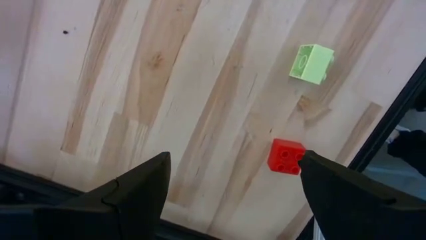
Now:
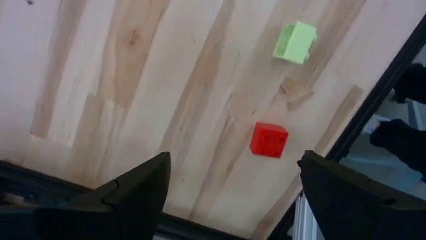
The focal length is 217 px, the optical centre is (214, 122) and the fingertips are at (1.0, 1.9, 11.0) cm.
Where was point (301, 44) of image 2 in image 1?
[318, 66]
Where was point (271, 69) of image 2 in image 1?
[288, 88]
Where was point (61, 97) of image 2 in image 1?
[89, 117]
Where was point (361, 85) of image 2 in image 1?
[378, 101]
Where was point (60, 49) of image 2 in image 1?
[90, 73]
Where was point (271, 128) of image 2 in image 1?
[289, 145]
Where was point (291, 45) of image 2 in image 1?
[308, 67]
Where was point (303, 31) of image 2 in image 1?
[320, 54]
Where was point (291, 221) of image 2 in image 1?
[310, 237]
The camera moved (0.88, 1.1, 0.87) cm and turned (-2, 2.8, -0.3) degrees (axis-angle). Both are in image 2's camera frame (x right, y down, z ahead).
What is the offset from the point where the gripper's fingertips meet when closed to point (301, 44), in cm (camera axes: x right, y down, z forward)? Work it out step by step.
In image 1: (318, 66)
Lens distortion: small
Without the rotation = (318, 66) rotated by (2, -2.8, 0.3) degrees = (306, 60)
Disparity in y = 60 - 44 = 16 px
Pixels from centre = 60 - 122 = -62 px
Depth = (focal length * move down - pixels from centre * move ahead) / disparity = (217 * 1.1 - (-62) * 0.87) / 16 = (238.7 - (-53.94)) / 16 = 292.64 / 16 = 18.3 cm
Right of the camera = (x - centre x) * depth / focal length = (301 - 214) * 18.3 / 217 = 7.3 cm
Down from the camera = (y - centre y) * depth / focal length = (44 - 122) * 18.3 / 217 = -6.6 cm
From the fingertips = (right, down, depth) - fingertips = (7.3, -6.6, 18.3) - (1.0, 1.9, 11.0) = (6.3, -8.5, 7.3) cm
Between the fingers? no
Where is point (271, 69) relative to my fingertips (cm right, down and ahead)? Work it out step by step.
In image 1: (288, 88)
Lens distortion: small
Without the rotation = (288, 88) rotated by (2, -2.8, 0.3) degrees = (277, 81)
Disparity in y = 81 - 69 = 12 px
Pixels from centre = 81 - 122 = -41 px
Depth = (focal length * move down - pixels from centre * move ahead) / disparity = (217 * 1.1 - (-41) * 0.87) / 12 = (238.7 - (-35.67)) / 12 = 274.37 / 12 = 22.9 cm
Right of the camera = (x - centre x) * depth / focal length = (271 - 214) * 22.9 / 217 = 6.0 cm
Down from the camera = (y - centre y) * depth / focal length = (69 - 122) * 22.9 / 217 = -5.6 cm
From the fingertips = (right, down, depth) - fingertips = (6.0, -5.6, 22.9) - (1.0, 1.9, 11.0) = (5.0, -7.5, 11.9) cm
Between the fingers? no
